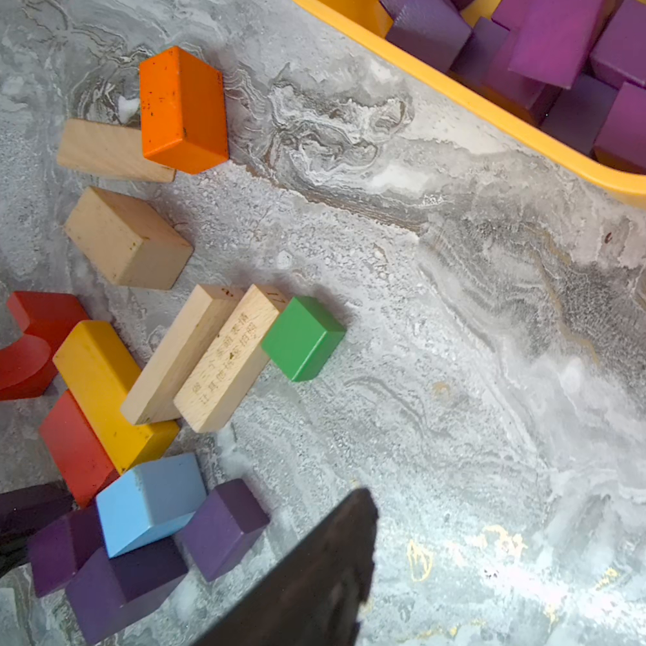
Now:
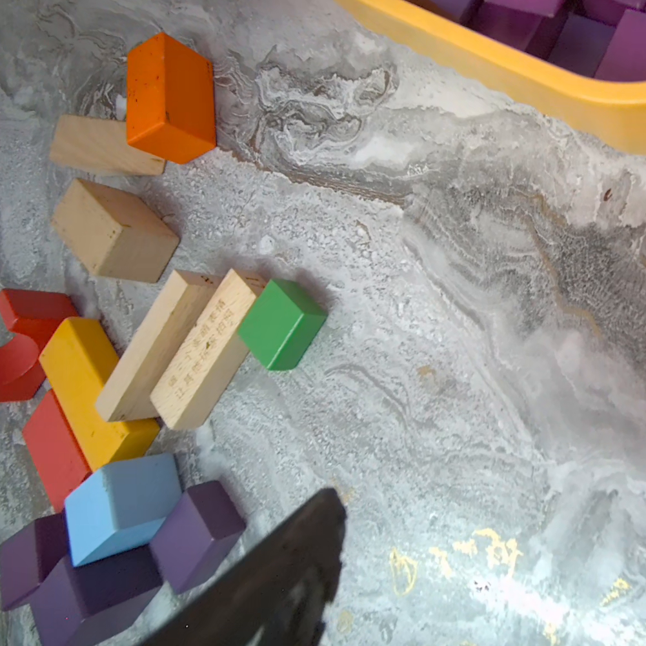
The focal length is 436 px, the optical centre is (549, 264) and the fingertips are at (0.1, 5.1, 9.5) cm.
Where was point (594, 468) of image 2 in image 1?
[590, 476]
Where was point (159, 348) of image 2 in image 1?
[184, 357]
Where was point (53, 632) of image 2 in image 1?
[90, 616]
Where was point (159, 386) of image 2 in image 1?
[182, 391]
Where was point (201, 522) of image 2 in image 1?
[230, 517]
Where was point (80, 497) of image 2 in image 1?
[112, 495]
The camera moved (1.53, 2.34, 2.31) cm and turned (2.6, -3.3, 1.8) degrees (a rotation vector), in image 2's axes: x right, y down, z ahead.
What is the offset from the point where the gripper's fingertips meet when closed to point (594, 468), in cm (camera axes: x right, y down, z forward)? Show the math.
Same point in image 1: (590, 476)
Lens distortion: small, but non-square pixels can throw off triangulation
Estimated depth: about 16.4 cm
Right of the camera: about 1.7 cm
Down from the camera: about 7.2 cm
From the fingertips = (right, down, depth) - fingertips = (1.7, 7.2, 16.4) - (0.1, 5.1, 9.5) = (1.6, 2.1, 6.9) cm
Is that point where the fingertips would close? no
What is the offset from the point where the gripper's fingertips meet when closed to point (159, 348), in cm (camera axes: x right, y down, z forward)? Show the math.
Same point in image 1: (184, 357)
Lens distortion: small
Without the rotation = (184, 357) rotated by (-2.6, 3.3, -1.8) degrees = (224, 384)
Shift in x = 224 - 159 = 65 px
Pixels from centre = 224 - 549 = -325 px
Depth = (focal length * move right - pixels from centre * move ahead) / shift = (436 * 1.53 - (-325) * 2.31) / 65 = (667.08 - (-750.75)) / 65 = 1417.83 / 65 = 21.8 cm
Right of the camera: about -19.6 cm
Down from the camera: about 3.9 cm
From the fingertips = (right, down, depth) - fingertips = (-19.6, 3.9, 21.8) - (0.1, 5.1, 9.5) = (-19.7, -1.2, 12.3) cm
Is that point where the fingertips would close? no
